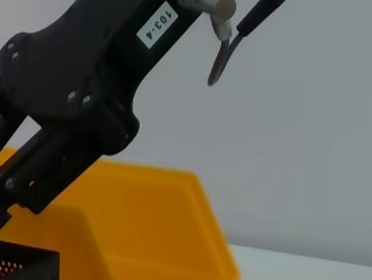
> depth of the surface at <64, 265>
(Unit: millimetres)
395mm
> If you measured from the camera, would the surface at <210, 135> or the surface at <122, 28> be closer?
The surface at <122, 28>
> Distance from camera to the surface at <115, 121>: does it exceed 500mm? Yes or no?
No
> depth from camera for the surface at <256, 75>
(Unit: millimetres)
819mm
